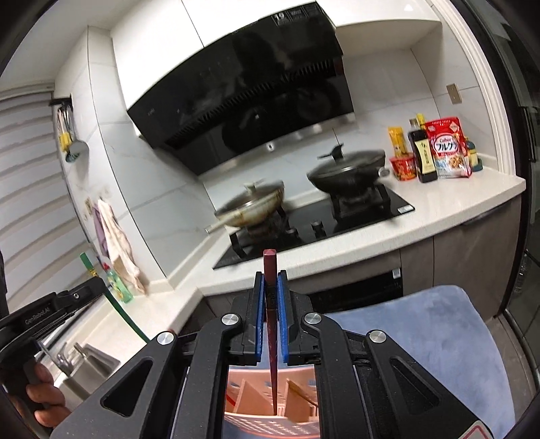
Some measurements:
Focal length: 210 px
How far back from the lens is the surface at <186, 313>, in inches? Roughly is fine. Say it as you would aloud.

twenty-four inches

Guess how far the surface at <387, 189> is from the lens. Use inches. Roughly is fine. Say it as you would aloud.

thirty-one inches

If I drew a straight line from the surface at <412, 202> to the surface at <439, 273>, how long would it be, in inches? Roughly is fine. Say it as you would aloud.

ten inches

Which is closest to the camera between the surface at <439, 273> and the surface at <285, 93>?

the surface at <439, 273>

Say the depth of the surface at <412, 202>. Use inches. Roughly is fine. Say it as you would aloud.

twenty-four inches

